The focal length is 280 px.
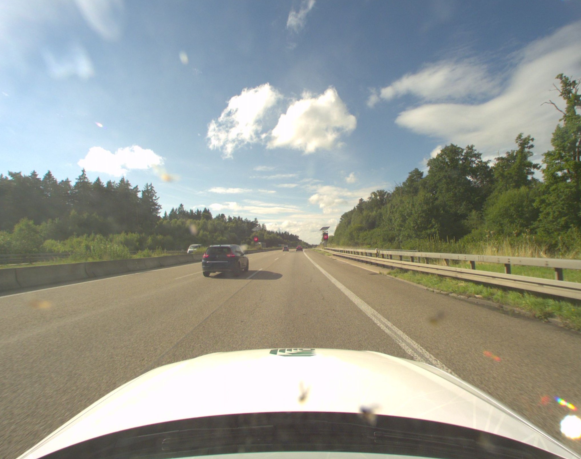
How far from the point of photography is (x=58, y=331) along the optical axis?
503 cm

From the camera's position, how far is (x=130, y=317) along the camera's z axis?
606 centimetres

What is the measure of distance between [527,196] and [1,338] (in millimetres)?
60219

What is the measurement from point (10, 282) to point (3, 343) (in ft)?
27.3

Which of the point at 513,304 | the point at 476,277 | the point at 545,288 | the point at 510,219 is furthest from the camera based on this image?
the point at 510,219

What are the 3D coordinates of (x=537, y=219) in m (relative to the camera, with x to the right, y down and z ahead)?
(40.26, -1.51, 45.85)

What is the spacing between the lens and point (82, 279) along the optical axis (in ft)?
44.8

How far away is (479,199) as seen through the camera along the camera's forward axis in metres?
70.4

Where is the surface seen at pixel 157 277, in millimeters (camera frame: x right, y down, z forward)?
(-6888, 2471, 14183)

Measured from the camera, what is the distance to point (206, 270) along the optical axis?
12014 mm

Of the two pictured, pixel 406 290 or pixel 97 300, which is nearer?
pixel 97 300

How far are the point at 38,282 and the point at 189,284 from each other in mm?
6300

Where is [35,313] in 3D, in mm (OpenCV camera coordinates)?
(-6165, 2013, 6575)

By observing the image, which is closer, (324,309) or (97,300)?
(324,309)

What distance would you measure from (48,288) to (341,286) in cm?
1140

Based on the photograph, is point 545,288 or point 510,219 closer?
point 545,288

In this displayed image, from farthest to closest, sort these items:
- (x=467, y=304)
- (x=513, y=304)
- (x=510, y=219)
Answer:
(x=510, y=219)
(x=467, y=304)
(x=513, y=304)

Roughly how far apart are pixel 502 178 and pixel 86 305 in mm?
68677

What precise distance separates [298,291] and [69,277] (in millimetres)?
11374

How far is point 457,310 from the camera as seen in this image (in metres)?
6.36

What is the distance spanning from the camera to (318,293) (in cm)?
891

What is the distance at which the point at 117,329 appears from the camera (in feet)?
16.7

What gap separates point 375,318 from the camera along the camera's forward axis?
5.71 meters
